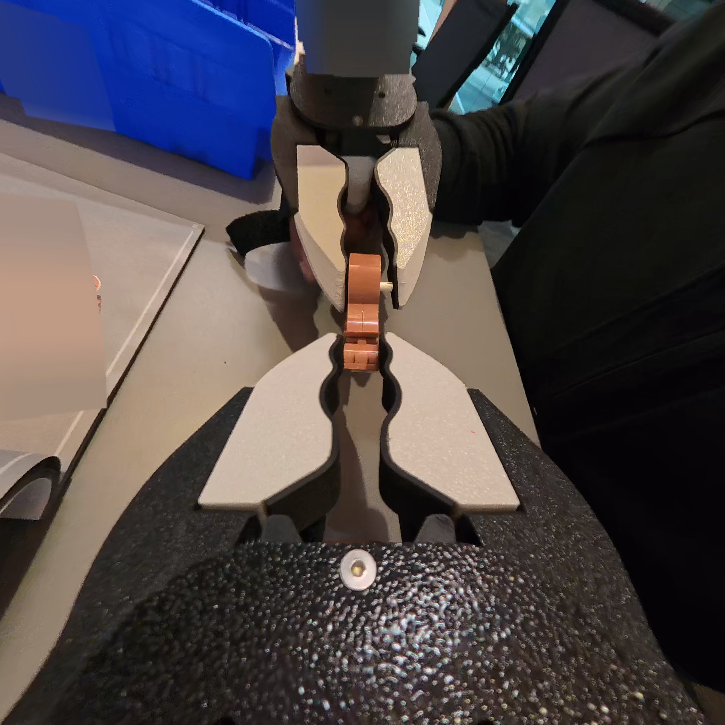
From the viewpoint of this photo, the spot at (693, 688) is 20.5 cm away.
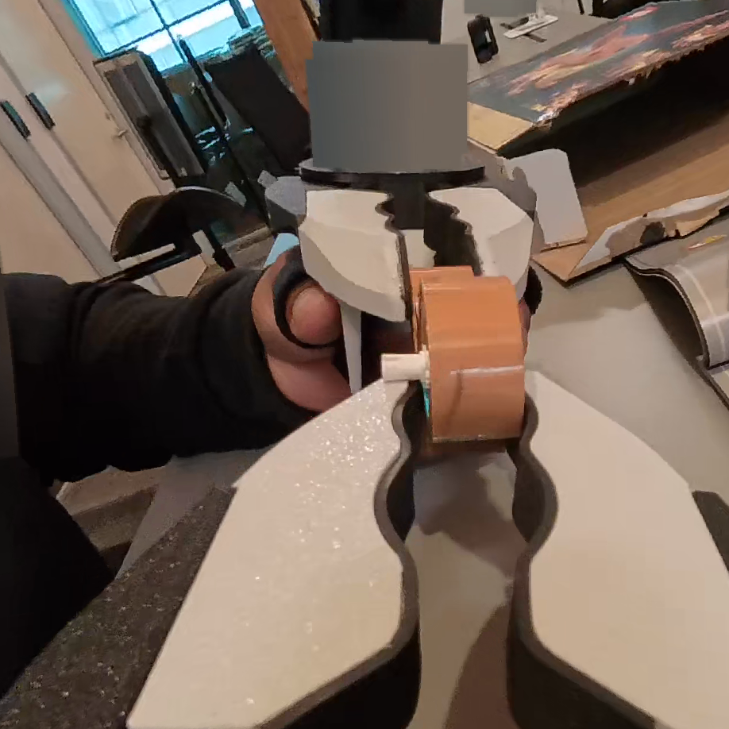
From the viewpoint of this photo, the spot at (11, 166) is 317.5 cm away.
